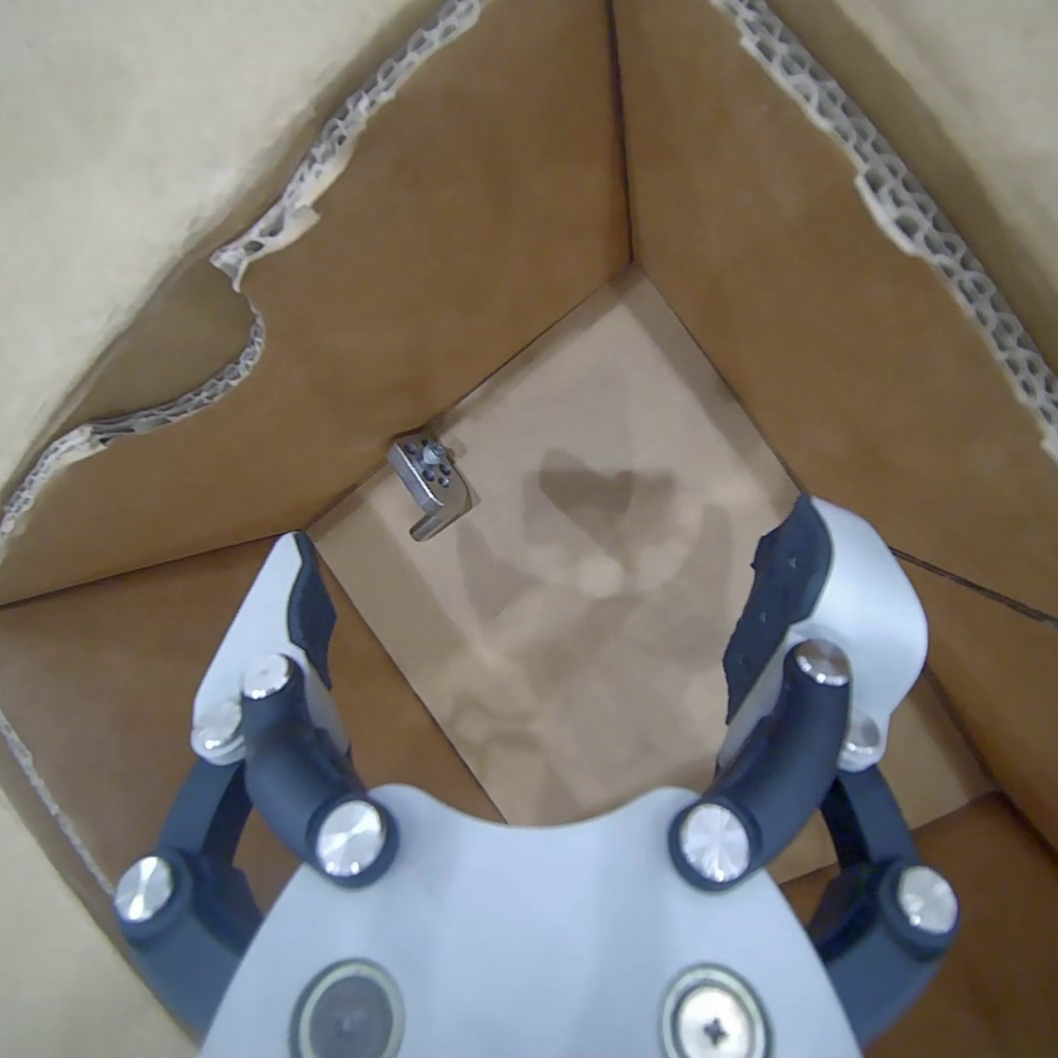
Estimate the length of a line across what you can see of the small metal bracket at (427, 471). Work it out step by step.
Physical span ≈ 4.7 cm
Endpoints: (415, 431), (444, 527)
Span in pixels = √((444 − 415)² + (527 − 431)²) = 100 px
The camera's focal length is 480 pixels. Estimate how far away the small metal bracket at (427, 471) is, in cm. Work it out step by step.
Distance from the camera = focal length × physical span / span in pixels = 480 × 4.7 / 100 = 22.6 cm
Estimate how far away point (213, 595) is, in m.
0.19
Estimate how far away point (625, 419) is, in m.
0.22
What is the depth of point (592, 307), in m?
0.21
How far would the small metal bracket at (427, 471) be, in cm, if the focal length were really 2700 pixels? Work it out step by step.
Distance from the camera = focal length × physical span / span in pixels = 2700 × 4.7 / 100 = 126.9 cm
